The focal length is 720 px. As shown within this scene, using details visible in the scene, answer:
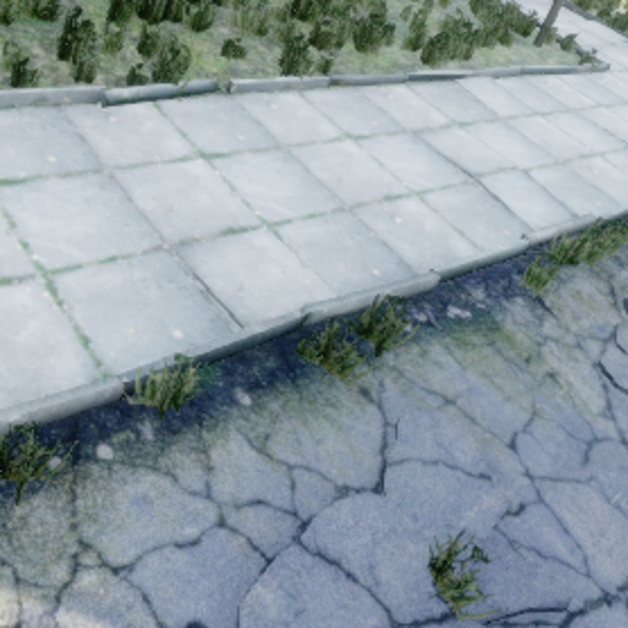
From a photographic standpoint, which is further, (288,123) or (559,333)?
(288,123)

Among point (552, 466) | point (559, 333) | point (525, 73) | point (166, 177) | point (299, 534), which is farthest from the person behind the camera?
point (525, 73)

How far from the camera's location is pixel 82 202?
211 inches

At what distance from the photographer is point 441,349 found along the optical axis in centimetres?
572

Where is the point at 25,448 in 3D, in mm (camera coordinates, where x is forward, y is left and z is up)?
(3691, 1467, -654)

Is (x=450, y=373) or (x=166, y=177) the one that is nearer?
(x=450, y=373)

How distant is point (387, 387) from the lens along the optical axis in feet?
17.1

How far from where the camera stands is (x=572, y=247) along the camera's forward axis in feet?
23.5

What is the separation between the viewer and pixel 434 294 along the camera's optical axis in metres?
6.21

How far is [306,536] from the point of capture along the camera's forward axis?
4069 mm

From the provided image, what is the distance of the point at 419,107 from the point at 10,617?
7.49 meters

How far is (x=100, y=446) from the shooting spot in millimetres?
4013

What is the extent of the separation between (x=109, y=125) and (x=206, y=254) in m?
1.79

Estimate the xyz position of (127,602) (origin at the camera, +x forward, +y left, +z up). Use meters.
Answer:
(3.53, 0.88, -1.29)

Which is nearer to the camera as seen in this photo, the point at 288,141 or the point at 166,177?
the point at 166,177

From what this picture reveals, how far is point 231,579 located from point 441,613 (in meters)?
1.14

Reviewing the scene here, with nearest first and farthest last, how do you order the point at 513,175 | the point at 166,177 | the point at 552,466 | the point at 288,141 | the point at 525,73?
the point at 552,466 → the point at 166,177 → the point at 288,141 → the point at 513,175 → the point at 525,73

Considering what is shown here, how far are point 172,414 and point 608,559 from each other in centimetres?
279

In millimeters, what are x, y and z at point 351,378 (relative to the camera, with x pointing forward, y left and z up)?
(5129, -229, -396)

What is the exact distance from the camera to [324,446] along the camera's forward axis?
4.62 metres

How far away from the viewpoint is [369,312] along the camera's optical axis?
5.28 m

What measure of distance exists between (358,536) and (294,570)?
46 centimetres

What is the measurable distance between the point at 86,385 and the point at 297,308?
1736 millimetres
